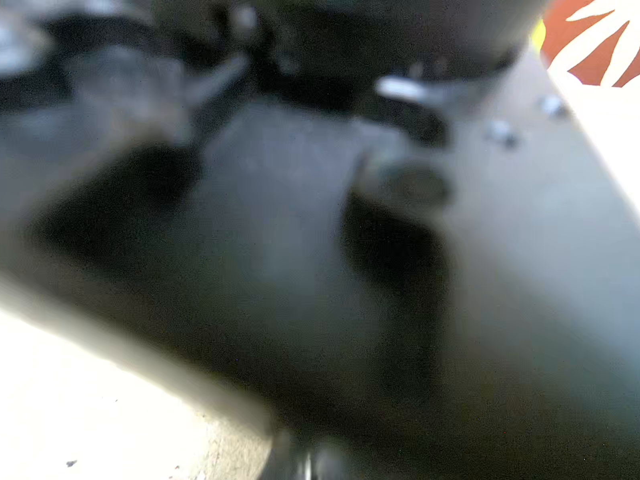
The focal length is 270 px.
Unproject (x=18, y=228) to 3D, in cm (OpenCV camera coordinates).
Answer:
(-3.8, -0.1, 3.3)

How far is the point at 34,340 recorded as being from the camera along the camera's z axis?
0.175 m

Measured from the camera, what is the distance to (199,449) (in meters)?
0.125

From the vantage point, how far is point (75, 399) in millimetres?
146

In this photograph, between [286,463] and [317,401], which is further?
[286,463]

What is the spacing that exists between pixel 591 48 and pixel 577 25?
0.042 m

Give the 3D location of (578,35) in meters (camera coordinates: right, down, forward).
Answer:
(0.416, -0.309, 0.441)

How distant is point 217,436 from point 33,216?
0.131m

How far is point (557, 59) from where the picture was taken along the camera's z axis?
1.541 ft

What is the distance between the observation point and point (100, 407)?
0.141 m

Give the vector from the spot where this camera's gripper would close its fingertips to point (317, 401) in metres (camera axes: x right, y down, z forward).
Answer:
(0.003, -0.028, -0.059)

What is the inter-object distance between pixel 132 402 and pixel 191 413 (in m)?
0.036

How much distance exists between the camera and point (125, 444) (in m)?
0.129

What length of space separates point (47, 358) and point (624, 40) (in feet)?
2.523

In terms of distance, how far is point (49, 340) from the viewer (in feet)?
0.572

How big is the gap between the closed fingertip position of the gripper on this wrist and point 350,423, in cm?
6.5

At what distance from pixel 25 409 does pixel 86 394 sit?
0.107 feet

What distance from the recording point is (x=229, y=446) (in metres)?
0.125

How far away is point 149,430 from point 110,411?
2.7 cm

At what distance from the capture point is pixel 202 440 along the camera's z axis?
127mm

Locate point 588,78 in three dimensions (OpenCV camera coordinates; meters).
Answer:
(0.449, -0.254, 0.460)

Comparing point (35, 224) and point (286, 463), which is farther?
point (286, 463)
